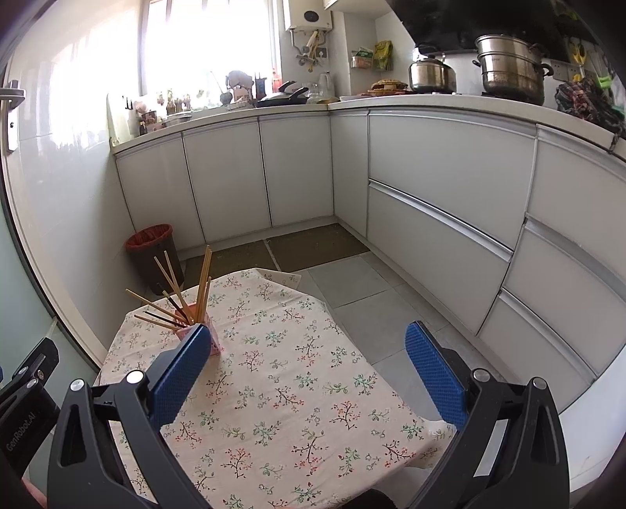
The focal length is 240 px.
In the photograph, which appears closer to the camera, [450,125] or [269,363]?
[269,363]

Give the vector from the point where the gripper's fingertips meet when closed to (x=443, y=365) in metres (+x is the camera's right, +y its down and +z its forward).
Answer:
(0.051, 0.004, -0.053)

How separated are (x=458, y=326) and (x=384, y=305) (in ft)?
1.04

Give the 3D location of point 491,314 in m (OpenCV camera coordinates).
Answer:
(0.548, 0.165, 0.558)

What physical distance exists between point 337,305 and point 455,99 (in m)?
0.85

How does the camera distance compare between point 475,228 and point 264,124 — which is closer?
point 475,228

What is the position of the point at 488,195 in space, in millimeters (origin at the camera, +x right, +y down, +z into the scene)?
(477, -167, 494)

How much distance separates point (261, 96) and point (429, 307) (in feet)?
5.54

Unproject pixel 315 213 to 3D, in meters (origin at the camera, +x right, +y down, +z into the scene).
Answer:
(0.043, -0.280, 1.482)

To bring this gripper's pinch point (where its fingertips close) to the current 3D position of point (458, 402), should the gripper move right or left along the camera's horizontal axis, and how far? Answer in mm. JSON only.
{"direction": "right", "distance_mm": 51}

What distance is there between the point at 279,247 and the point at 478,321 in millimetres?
1085

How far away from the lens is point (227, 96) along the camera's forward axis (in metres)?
1.40

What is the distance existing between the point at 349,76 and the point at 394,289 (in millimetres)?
1409

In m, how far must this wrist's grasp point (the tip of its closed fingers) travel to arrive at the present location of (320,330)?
0.41

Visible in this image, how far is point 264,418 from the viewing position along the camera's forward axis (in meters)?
0.35

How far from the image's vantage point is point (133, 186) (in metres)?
0.99

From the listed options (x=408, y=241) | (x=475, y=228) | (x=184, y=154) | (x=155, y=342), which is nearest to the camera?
(x=155, y=342)

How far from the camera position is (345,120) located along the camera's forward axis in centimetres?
106.5

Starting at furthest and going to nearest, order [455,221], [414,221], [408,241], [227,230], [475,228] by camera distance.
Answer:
1. [227,230]
2. [408,241]
3. [414,221]
4. [455,221]
5. [475,228]

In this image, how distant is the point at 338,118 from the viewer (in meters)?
1.11

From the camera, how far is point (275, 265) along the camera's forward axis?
1.24 meters

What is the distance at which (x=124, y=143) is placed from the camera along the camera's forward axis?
85.1 centimetres

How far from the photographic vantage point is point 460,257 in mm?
655

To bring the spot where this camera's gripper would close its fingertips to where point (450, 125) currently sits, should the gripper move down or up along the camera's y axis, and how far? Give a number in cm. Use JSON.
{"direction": "up", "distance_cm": 42.3}

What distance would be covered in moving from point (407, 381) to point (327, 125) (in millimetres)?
1287

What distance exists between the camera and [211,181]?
3.802ft
